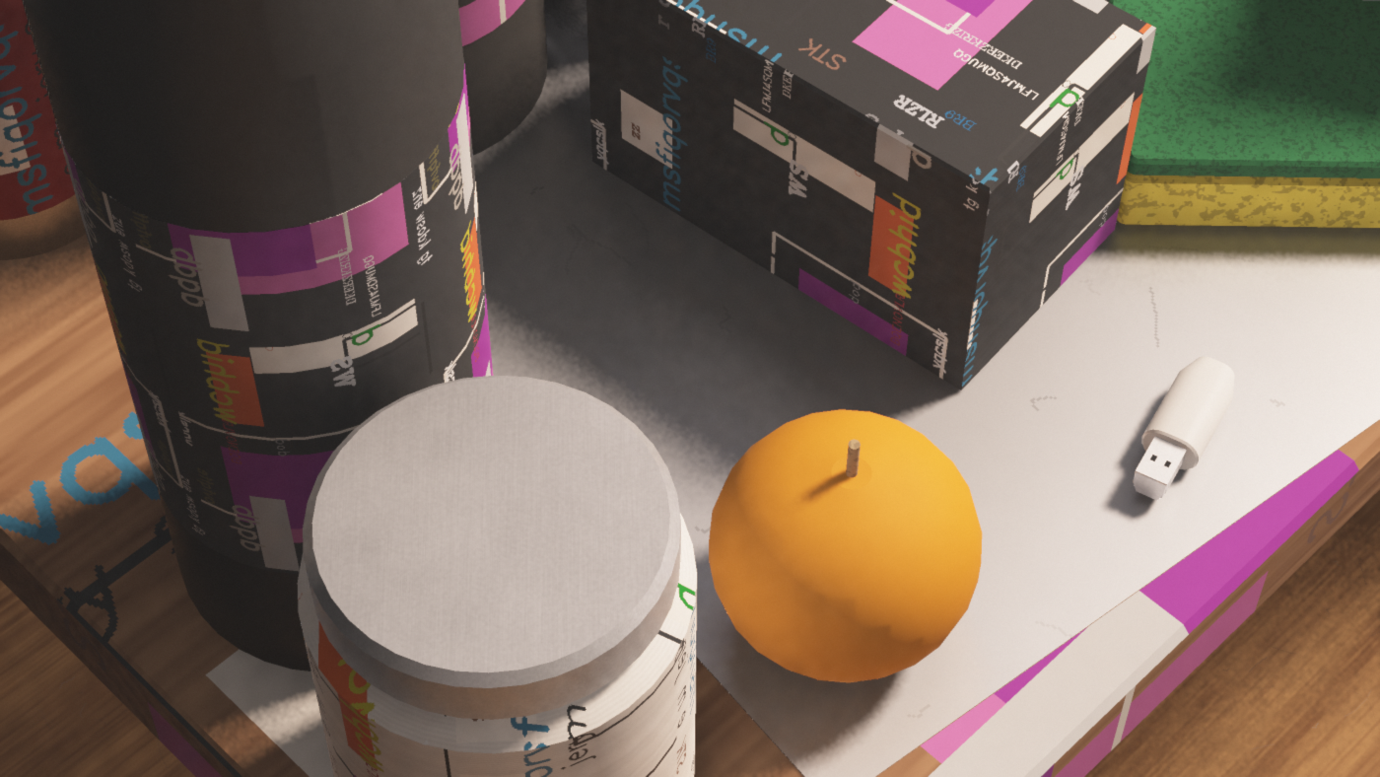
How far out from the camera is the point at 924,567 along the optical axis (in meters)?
0.537

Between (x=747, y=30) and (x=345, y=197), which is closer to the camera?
(x=345, y=197)

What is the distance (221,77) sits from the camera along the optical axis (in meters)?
0.426

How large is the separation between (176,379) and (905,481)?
0.500 feet

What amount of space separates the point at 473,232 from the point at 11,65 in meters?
0.155

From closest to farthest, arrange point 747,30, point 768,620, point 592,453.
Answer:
point 592,453
point 768,620
point 747,30

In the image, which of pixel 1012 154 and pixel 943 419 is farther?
pixel 943 419

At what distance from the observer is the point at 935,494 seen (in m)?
0.543

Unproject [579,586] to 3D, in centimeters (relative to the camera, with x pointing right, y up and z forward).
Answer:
(-2.0, -3.6, 46.7)

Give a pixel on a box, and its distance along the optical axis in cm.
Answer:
(881,147), 58.0 cm

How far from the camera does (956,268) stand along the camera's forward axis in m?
0.591

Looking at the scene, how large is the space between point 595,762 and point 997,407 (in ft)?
0.585

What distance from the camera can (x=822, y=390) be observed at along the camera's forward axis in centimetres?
62.3

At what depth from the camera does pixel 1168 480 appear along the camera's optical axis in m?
0.596

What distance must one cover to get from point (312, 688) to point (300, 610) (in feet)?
0.294

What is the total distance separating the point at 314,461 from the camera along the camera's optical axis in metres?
0.511

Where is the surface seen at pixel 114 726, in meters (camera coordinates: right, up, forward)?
(-0.354, -0.208, 1.583)

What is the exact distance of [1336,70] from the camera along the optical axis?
2.144 feet
